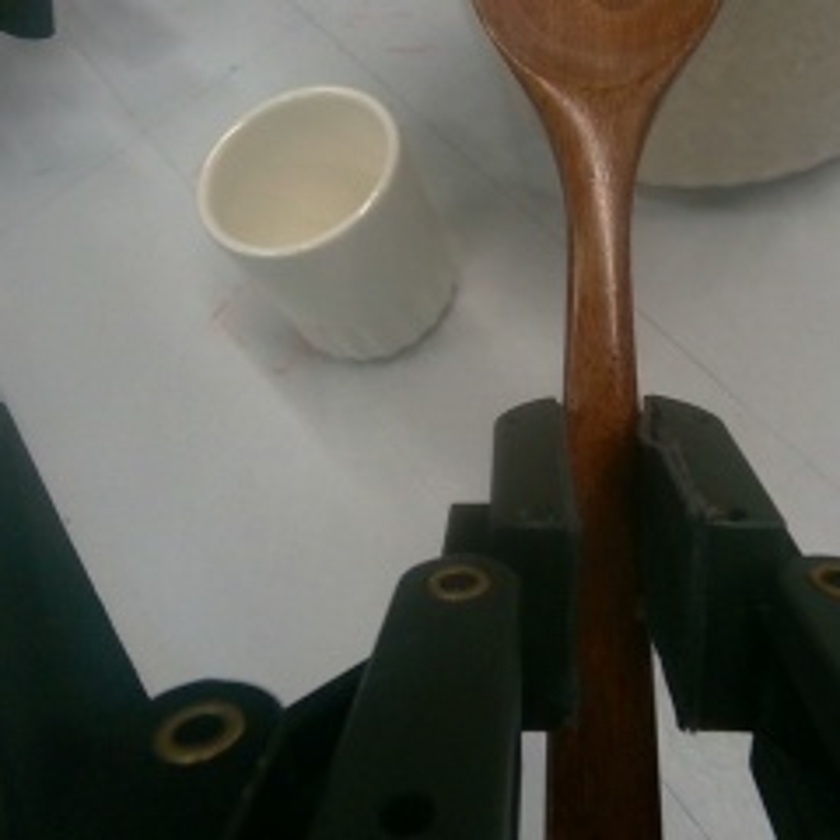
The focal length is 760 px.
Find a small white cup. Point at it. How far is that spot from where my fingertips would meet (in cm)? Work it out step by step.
Where the fingertips would meet: pixel (594, 463), depth ≈ 11.2 cm
Small white cup: pixel (309, 201), depth ≈ 26.3 cm
Ahead = object depth - fingertip depth = 26.3 - 11.2 = 15.1 cm
Right of the fingertips ≈ -8.7 cm
Down from the fingertips ≈ -8.2 cm
Total distance = √(ahead² + right² + down²) = √(15.1² + (-8.7)² + (-8.2)²) = 19.3 cm
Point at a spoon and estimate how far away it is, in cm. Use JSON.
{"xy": [593, 54], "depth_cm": 10.8}
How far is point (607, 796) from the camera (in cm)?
8.3
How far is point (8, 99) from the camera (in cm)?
36.8
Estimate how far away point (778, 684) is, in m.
0.071
